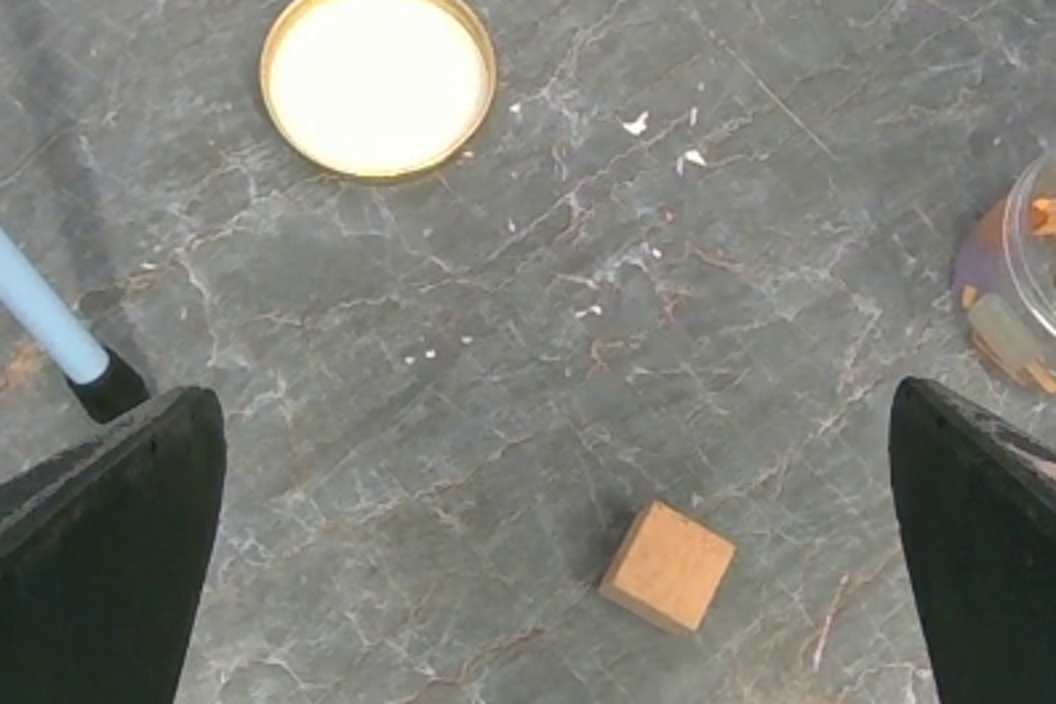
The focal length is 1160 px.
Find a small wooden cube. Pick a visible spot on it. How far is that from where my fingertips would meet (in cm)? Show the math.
Where the fingertips would meet: at (552, 411), depth ≈ 14.9 cm
Small wooden cube: at (670, 558), depth ≈ 35.6 cm
Ahead = object depth − fingertip depth = 35.6 − 14.9 = 20.7 cm
Right of the fingertips ≈ 3.4 cm
Down from the fingertips ≈ 7.1 cm
Distance = √(ahead² + right² + down²) = √(20.7² + 3.4² + 7.1²) = 22.1 cm
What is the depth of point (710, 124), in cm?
44.3
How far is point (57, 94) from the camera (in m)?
0.418
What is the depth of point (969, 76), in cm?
46.4
